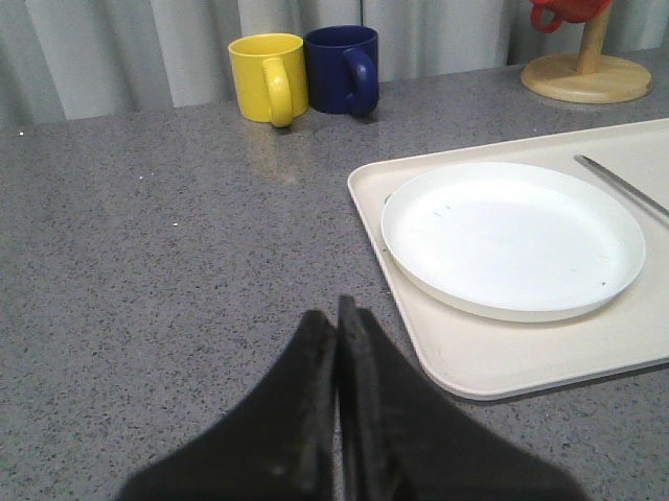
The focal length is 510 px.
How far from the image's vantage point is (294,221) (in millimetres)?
438

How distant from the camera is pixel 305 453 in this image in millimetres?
67

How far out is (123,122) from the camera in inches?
25.24

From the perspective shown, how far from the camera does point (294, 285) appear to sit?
0.372 m

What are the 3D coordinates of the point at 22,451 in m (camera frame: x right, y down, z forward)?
(-0.169, 0.122, 0.279)

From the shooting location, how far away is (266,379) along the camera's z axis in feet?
0.287

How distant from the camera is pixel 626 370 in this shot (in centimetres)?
29.2

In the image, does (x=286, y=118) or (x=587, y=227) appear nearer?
(x=587, y=227)

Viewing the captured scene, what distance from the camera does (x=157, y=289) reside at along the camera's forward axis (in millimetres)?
379

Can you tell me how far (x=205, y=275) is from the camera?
15.28 inches

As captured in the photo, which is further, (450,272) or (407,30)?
(407,30)

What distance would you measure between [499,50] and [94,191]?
53.6 centimetres

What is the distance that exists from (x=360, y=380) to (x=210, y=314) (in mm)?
280

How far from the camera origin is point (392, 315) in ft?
1.119

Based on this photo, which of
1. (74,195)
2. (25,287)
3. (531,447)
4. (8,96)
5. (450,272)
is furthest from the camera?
(8,96)

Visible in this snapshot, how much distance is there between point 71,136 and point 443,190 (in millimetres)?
451

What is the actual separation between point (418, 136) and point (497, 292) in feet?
0.830

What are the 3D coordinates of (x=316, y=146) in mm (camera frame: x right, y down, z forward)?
(-21, -87, 554)

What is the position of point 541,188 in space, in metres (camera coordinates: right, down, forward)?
(0.175, -0.033, 0.437)

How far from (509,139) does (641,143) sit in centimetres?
12.2

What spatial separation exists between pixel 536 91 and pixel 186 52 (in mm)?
432

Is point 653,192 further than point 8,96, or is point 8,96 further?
point 8,96

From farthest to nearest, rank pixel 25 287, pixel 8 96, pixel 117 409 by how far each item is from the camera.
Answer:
pixel 8 96 > pixel 25 287 > pixel 117 409
